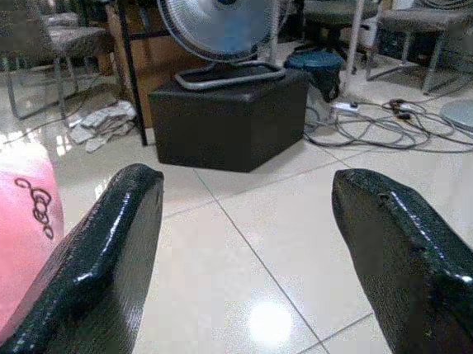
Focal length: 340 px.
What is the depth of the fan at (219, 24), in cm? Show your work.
Real size ≈ 39.1 cm
Opposite edges: (166, 24), (282, 24)
Size in pixels = 282 - 166 = 116 px
Depth = focal length × real size / size in pixels = 340 × 39.1 / 116 = 114.6 cm
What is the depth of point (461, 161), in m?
1.171
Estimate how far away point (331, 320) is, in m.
0.733
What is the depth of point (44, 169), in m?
0.331
